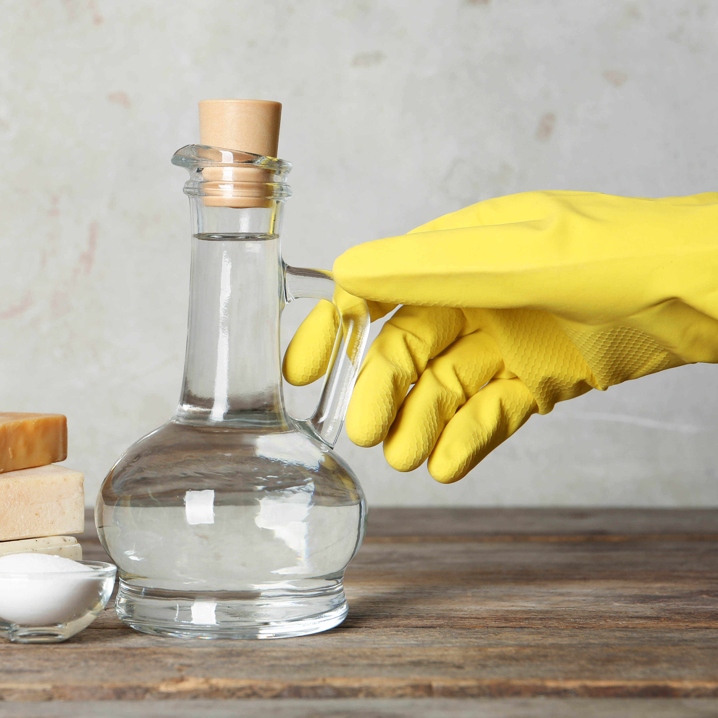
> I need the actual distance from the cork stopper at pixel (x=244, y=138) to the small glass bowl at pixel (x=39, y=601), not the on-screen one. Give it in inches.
7.4 inches
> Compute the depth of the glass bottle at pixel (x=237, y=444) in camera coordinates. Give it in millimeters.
532 millimeters
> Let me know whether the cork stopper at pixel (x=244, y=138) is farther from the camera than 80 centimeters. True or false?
false
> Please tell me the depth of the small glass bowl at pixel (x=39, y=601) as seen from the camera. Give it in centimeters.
52.0 centimeters
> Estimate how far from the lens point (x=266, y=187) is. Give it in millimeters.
536 millimeters
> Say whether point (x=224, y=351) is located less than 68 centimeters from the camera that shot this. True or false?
true
